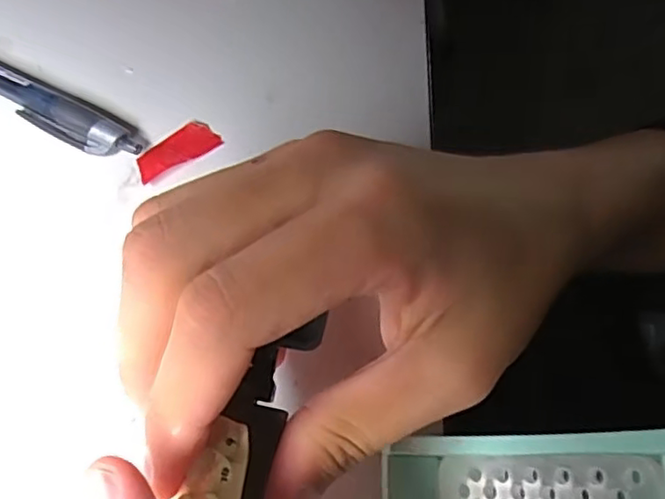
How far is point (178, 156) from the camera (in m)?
0.236
